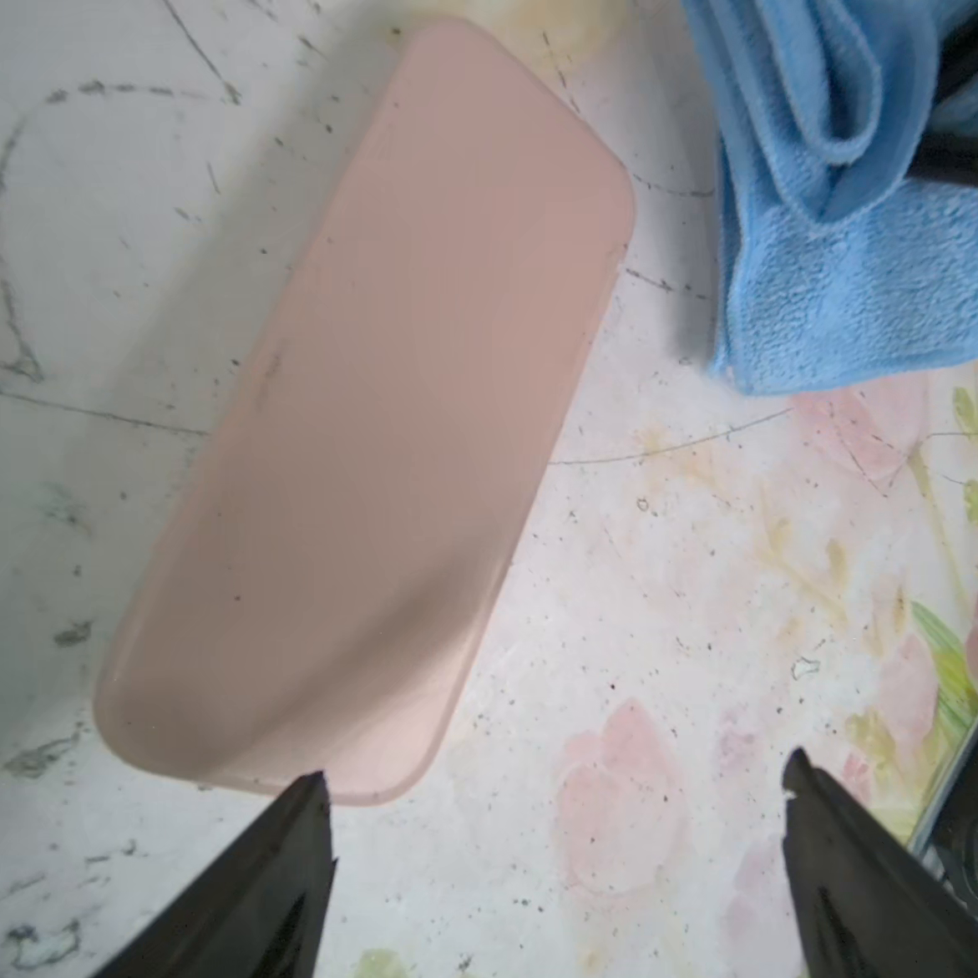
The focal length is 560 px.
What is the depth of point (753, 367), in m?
0.17
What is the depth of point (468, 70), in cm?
12.7
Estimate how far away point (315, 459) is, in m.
0.12
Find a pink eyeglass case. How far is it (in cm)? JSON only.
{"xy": [377, 416], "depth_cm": 12.0}
